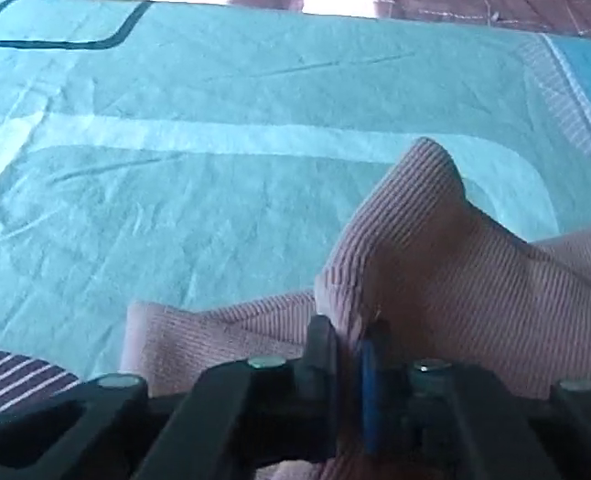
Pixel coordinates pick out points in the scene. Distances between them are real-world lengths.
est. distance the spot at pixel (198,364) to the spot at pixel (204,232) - 0.070 m
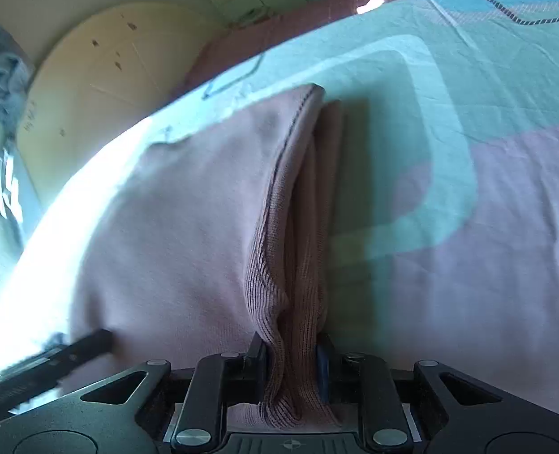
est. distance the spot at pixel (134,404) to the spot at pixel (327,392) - 0.055 m
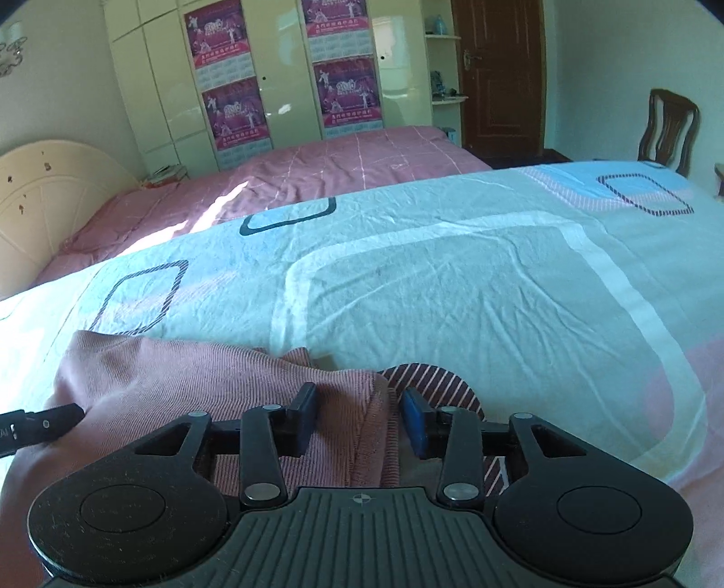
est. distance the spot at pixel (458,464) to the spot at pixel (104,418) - 0.172 m
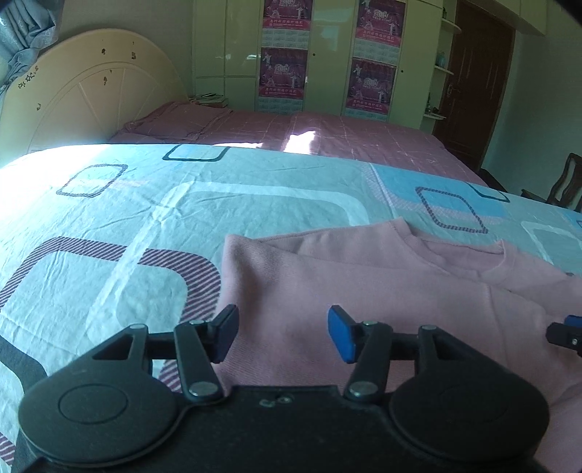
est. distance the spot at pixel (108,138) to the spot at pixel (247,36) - 1.441 m
